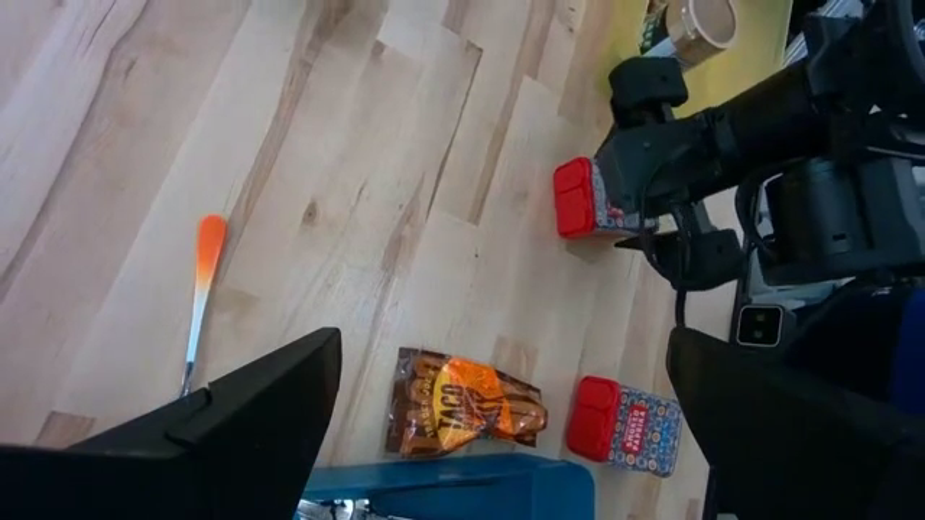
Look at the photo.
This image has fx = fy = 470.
Q1. Please estimate the real-world length of the red lid at (593, 423), taking its longest visible dimension. [meters] Round it.
A1. 0.06 m

